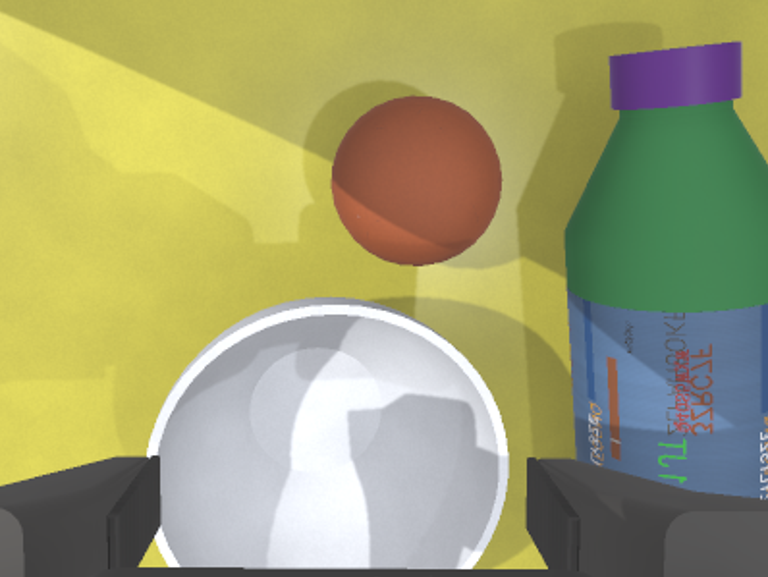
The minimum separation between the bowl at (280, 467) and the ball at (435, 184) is 1.1 cm.
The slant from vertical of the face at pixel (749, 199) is 59°.
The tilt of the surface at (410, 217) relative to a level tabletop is 22°.
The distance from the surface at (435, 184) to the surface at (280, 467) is 10.2 cm.
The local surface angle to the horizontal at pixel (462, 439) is 67°.
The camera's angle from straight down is 17°.
